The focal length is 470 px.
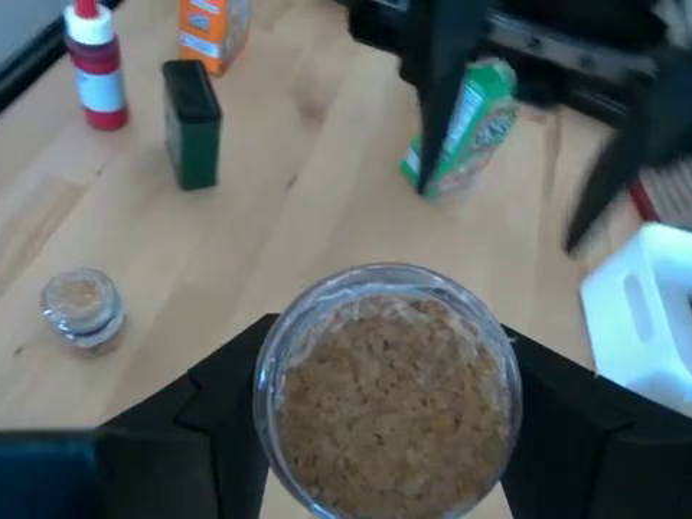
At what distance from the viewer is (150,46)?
17.46 inches

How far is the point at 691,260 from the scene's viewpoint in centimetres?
42.0

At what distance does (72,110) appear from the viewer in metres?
0.38

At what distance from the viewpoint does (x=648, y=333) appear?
0.36 metres

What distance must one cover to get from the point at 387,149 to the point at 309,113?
0.08 metres

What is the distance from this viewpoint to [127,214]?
35.2 centimetres

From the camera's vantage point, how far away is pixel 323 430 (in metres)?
0.07

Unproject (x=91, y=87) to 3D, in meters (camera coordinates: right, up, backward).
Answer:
(-0.191, 0.129, -0.344)

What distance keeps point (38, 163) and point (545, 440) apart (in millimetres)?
399

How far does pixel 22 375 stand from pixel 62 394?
0.089 feet

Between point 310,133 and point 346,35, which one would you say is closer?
point 310,133

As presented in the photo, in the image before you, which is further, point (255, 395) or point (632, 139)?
point (632, 139)

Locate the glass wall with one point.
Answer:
(277, 378)

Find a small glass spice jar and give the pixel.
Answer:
(384,392)

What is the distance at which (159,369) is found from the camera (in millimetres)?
305

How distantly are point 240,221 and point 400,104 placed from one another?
233 millimetres

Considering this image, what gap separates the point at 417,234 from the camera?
422 millimetres

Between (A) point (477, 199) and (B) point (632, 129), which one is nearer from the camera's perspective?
(B) point (632, 129)

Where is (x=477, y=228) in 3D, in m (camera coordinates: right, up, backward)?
(0.124, 0.029, -0.445)
